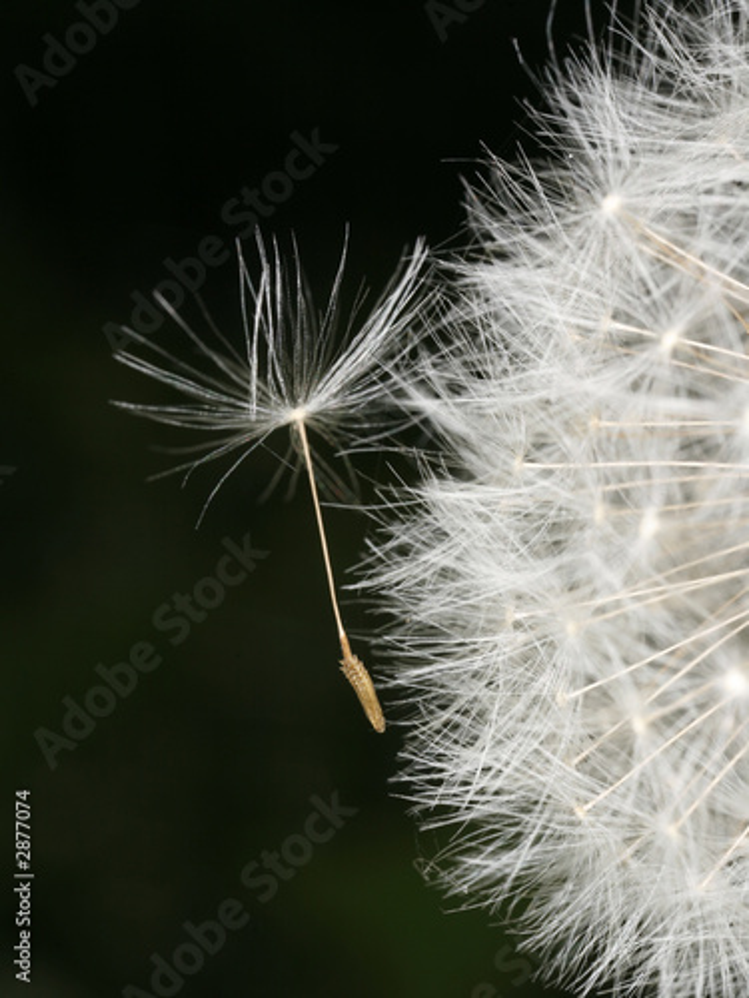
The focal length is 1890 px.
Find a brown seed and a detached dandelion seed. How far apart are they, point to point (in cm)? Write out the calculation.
Brown seed: pixel (364, 689), depth ≈ 6.4 cm
Detached dandelion seed: pixel (284, 386), depth ≈ 6.4 cm
Gap across the image ≈ 1.1 cm
Depth gap = 6.4 - 6.4 = 0.0 cm
Total distance = √(gap across the image² + depth gap²) = √(1.1² + 0.0²) = 1.1 cm
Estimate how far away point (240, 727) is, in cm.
7.8
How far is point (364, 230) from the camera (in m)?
0.075
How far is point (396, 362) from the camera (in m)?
0.067
